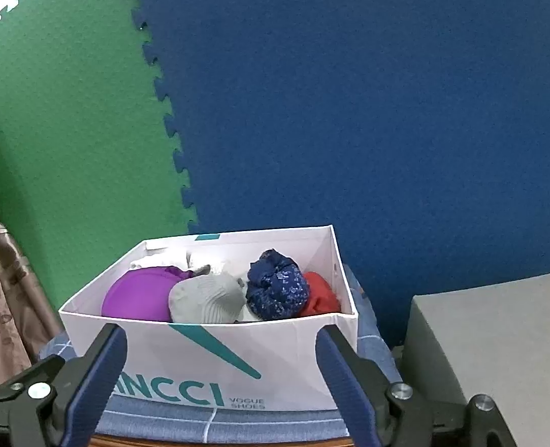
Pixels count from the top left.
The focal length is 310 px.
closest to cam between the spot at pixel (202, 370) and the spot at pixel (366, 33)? The spot at pixel (202, 370).
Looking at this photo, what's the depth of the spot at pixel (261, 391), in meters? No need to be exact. 0.25 metres.
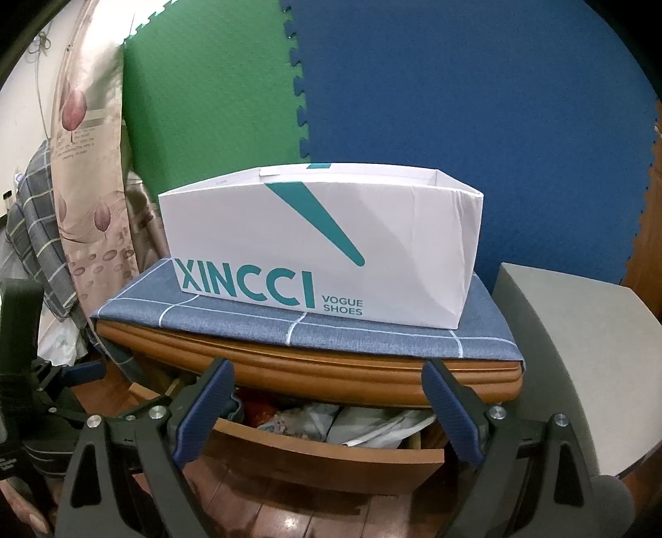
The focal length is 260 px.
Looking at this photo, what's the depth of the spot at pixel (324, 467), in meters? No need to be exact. 0.20 metres.
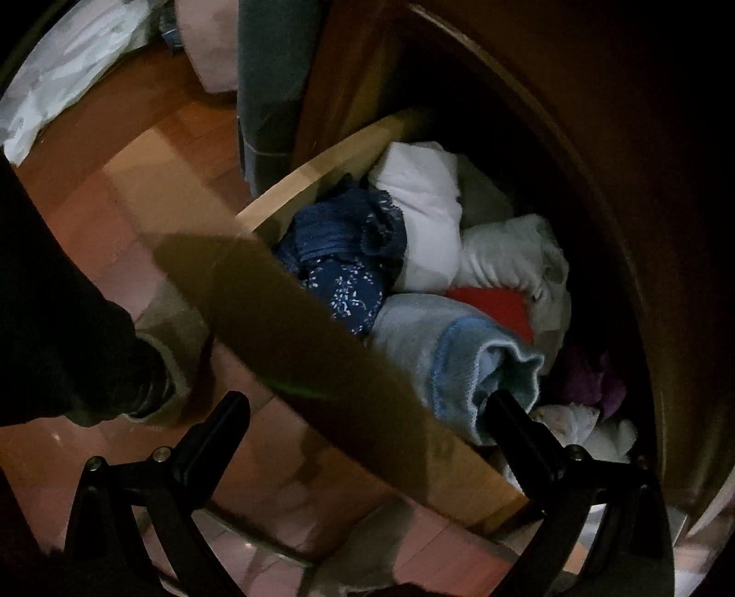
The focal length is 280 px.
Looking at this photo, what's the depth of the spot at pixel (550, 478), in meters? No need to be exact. 0.06 metres.
